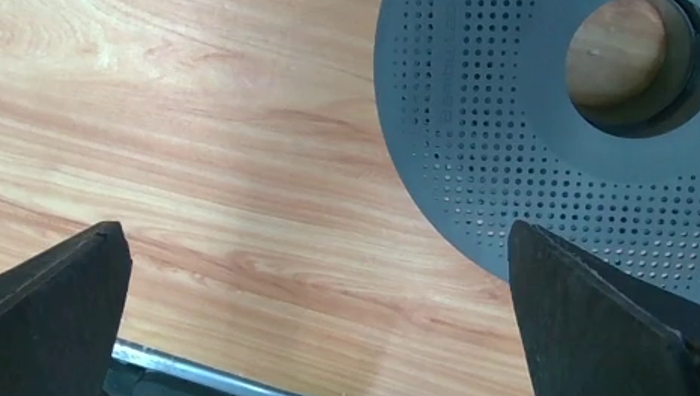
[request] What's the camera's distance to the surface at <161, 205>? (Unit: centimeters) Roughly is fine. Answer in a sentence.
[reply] The surface at <161, 205> sits 36cm from the camera.
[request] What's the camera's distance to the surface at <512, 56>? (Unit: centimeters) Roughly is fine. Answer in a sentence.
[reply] The surface at <512, 56> sits 24cm from the camera.
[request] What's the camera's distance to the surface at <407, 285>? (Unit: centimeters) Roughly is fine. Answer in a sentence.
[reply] The surface at <407, 285> sits 36cm from the camera.
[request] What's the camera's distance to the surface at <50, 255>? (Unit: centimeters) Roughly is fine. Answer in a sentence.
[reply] The surface at <50, 255> sits 12cm from the camera.
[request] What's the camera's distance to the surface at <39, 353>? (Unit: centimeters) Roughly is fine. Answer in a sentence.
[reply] The surface at <39, 353> sits 10cm from the camera.
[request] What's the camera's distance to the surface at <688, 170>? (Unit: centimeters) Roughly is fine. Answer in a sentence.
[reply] The surface at <688, 170> sits 25cm from the camera.
